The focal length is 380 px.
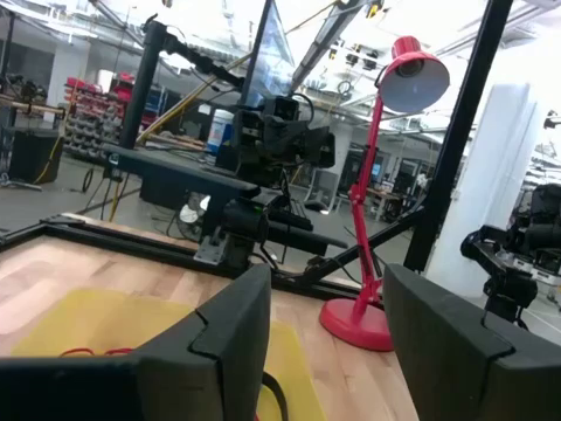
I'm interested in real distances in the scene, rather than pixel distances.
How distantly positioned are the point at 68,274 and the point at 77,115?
3912mm

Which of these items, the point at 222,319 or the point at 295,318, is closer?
the point at 222,319

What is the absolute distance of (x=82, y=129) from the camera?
380.2 centimetres

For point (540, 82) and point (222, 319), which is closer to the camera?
point (222, 319)

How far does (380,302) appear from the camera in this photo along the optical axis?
1.937 feet

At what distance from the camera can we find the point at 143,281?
0.48 metres

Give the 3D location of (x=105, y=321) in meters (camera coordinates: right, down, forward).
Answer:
(-0.175, 0.111, 0.383)

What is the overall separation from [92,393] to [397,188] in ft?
14.39

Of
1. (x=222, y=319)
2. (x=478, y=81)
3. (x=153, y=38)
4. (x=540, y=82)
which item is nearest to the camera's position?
(x=222, y=319)

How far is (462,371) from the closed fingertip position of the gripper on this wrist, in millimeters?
49

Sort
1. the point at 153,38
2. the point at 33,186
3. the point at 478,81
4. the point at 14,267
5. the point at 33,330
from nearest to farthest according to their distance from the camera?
the point at 33,330 < the point at 14,267 < the point at 478,81 < the point at 153,38 < the point at 33,186

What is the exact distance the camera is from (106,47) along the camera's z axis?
407.8 cm

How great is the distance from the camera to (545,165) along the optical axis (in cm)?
384.9

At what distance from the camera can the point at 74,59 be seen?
4058 millimetres

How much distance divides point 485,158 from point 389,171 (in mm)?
1057

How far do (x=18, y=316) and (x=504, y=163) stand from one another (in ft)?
12.20

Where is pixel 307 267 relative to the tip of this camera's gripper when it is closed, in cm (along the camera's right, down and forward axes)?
(3.5, 7.9, 55.1)

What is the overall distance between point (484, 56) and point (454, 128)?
119 millimetres

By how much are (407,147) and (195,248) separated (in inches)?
155.24

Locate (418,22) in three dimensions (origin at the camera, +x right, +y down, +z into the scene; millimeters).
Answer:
(1369, -1850, 3678)

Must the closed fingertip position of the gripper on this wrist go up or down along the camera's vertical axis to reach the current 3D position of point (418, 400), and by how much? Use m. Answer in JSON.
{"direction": "down", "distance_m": 0.022}

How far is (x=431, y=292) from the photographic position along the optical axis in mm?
82

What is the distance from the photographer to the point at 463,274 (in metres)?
3.40

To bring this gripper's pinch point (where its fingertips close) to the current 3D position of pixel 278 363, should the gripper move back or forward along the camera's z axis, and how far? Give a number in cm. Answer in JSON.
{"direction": "forward", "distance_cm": 28.3}

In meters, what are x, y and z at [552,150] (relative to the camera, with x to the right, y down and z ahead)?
(2.838, -0.628, 3.817)

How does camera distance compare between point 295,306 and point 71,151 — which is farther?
point 71,151

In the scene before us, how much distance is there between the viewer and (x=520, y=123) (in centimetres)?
326.0
